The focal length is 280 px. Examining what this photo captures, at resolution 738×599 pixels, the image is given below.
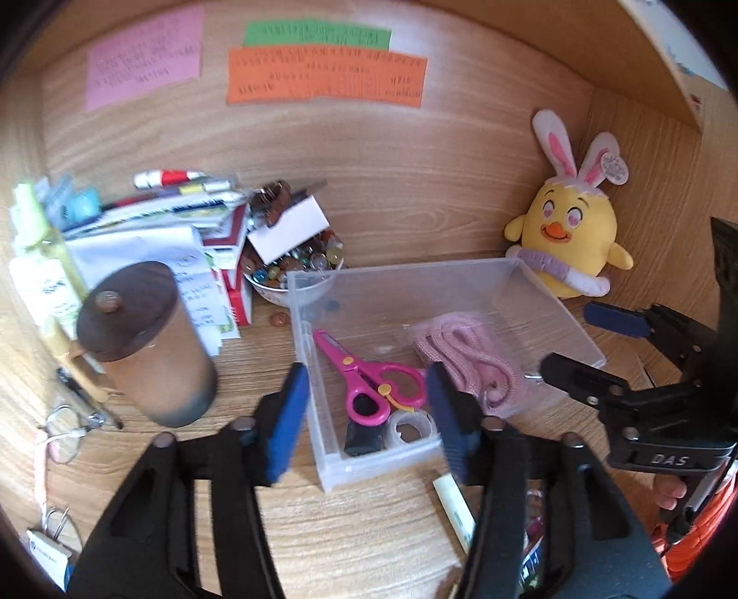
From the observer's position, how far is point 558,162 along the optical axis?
0.322 m

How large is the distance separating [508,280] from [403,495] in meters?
0.263

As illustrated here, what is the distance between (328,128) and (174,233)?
0.645 feet

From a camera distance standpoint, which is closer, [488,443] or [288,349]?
[488,443]

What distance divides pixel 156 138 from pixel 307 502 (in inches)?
14.38

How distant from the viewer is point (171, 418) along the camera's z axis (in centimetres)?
17.2

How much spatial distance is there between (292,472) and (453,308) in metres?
0.242

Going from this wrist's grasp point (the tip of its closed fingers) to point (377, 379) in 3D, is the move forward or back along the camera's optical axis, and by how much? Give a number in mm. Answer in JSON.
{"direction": "forward", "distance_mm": 81}

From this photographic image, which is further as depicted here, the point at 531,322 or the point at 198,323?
the point at 531,322

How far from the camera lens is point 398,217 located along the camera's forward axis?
1.185 ft

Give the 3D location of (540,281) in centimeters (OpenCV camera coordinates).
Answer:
(18.6, -1.8, 27.0)

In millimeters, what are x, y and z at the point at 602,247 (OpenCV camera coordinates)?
(314, -68, 283)

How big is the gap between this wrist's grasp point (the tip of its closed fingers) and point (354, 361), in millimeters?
103

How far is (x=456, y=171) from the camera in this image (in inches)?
13.29

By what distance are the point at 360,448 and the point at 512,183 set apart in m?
0.408

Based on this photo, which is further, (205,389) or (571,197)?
(571,197)

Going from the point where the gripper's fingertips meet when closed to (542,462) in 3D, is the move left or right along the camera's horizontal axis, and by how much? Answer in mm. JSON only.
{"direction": "right", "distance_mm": 50}

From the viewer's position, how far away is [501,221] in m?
0.416

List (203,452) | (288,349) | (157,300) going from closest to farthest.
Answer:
(203,452)
(157,300)
(288,349)

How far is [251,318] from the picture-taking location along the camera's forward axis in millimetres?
291

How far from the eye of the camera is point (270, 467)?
65 millimetres

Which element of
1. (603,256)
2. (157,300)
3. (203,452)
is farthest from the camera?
(603,256)

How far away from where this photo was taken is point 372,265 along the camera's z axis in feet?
1.294

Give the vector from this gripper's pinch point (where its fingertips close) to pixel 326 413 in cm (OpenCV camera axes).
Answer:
(-3.4, 5.7, 8.1)

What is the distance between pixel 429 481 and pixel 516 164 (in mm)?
417

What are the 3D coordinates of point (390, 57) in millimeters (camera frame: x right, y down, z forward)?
(22, -254, 219)

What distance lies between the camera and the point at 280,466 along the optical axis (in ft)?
0.233
